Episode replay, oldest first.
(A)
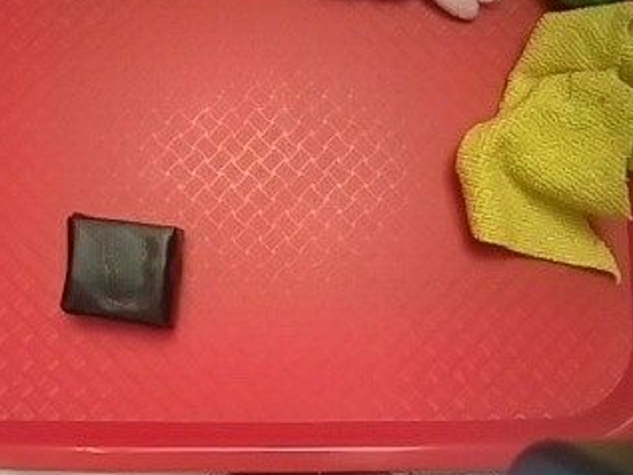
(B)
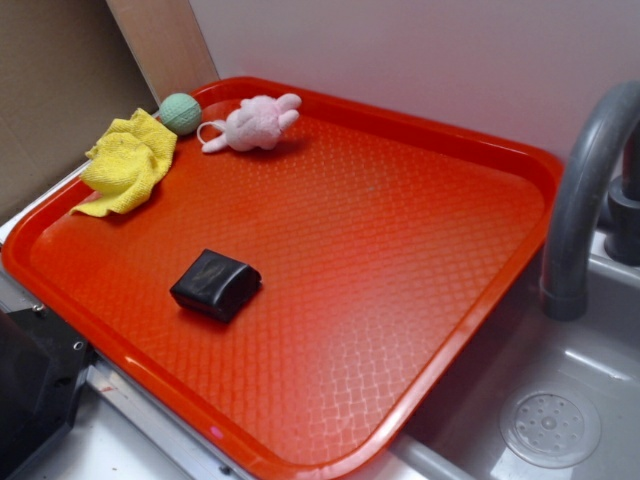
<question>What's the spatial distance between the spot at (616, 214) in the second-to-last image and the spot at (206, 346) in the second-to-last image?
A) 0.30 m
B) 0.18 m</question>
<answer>B)</answer>
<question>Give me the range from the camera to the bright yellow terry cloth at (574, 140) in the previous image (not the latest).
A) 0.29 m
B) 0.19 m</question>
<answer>A)</answer>
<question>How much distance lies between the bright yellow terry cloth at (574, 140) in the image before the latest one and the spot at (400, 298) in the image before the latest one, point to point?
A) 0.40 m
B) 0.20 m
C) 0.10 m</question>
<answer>C)</answer>
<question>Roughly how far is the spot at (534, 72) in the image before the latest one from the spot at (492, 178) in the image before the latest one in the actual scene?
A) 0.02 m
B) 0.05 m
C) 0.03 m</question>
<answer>B)</answer>
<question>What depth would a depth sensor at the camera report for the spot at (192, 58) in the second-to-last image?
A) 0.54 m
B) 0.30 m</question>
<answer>B)</answer>
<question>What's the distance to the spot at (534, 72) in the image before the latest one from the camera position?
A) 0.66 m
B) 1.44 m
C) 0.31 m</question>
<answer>C)</answer>
